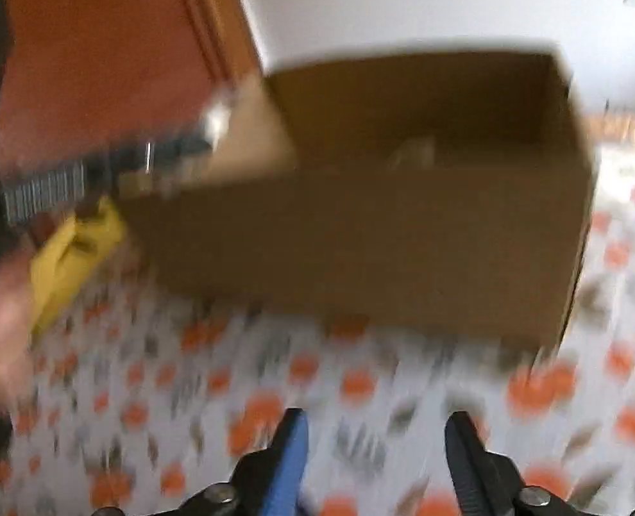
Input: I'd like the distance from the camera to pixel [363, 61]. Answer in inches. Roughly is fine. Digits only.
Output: 14
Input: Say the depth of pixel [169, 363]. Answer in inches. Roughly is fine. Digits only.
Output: 11
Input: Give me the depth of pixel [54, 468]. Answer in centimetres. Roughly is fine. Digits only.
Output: 23
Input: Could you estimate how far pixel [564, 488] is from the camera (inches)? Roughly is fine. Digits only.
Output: 5
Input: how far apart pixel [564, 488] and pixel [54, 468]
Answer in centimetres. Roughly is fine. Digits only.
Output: 35
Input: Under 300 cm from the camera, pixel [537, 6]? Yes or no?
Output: yes
